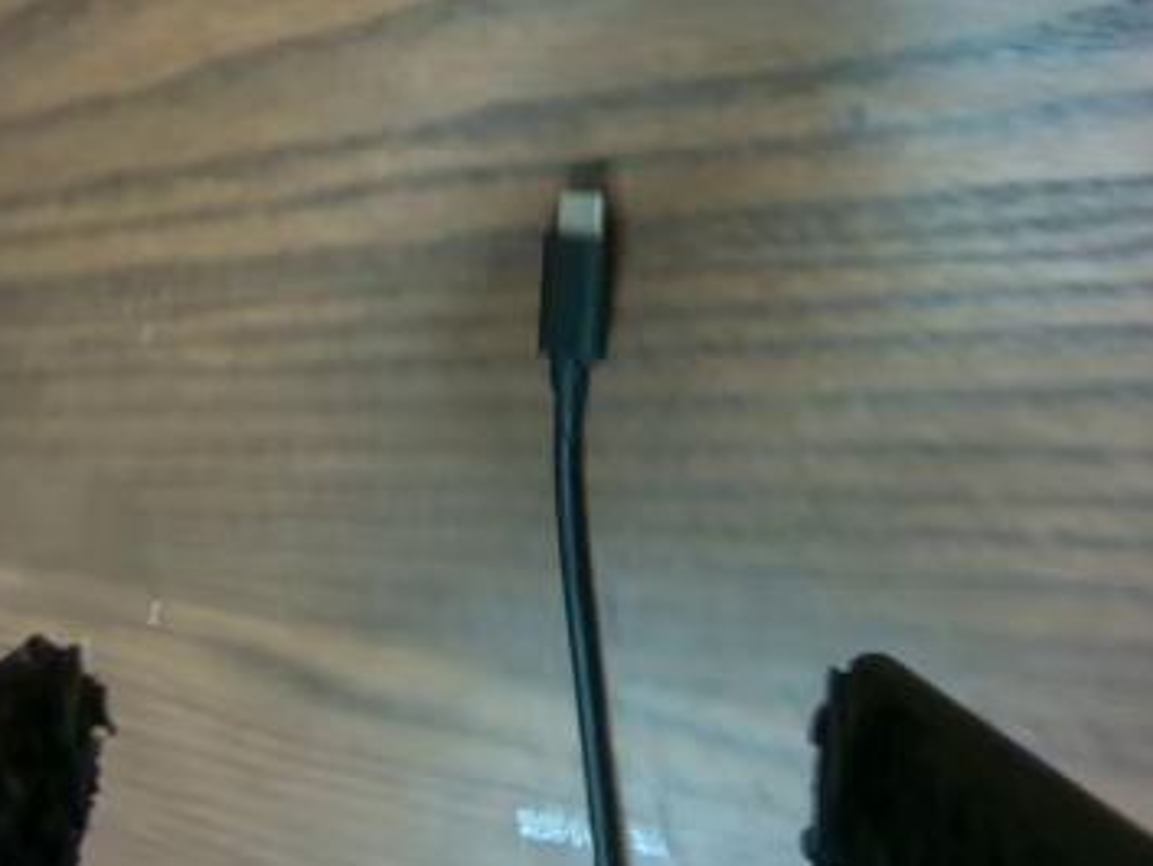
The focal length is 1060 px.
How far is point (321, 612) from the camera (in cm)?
20.5
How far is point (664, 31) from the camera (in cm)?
16.9
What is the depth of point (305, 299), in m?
0.194
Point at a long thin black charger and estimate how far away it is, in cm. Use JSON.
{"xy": [576, 240], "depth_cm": 17.3}
